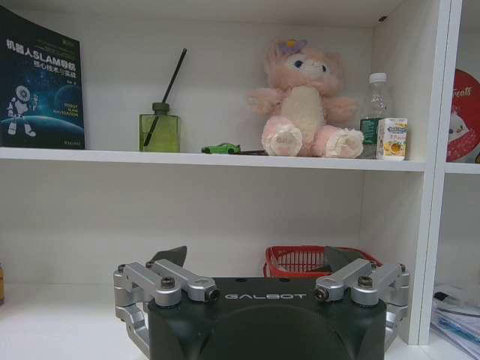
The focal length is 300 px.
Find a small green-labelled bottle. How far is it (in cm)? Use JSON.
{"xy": [159, 127], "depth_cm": 69.2}
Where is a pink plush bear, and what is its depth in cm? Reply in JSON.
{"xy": [301, 100], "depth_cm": 62.3}
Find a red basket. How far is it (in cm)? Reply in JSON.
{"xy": [287, 262], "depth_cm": 75.8}
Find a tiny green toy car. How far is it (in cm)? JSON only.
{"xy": [223, 148], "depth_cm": 57.9}
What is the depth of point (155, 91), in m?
0.720
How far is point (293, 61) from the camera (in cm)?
64.1
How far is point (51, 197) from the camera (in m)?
0.738
